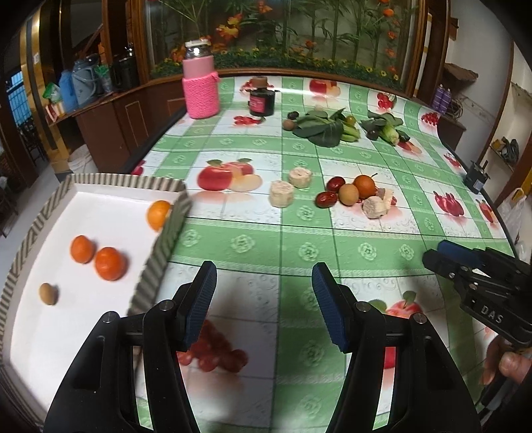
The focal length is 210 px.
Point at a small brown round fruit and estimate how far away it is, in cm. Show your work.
Location: (348, 194)
Edge pixels: (348, 183), (348, 206)
Apparent size = 206 - 183 = 23 px
True size ≈ 2.7 cm
Distance = focal length · true size / apparent size = 210 · 2.7 / 23 = 24.7 cm
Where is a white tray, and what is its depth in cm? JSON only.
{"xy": [106, 209], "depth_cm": 21.2}
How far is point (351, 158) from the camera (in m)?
0.32
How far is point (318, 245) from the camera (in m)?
0.21
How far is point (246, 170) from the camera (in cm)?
28.4
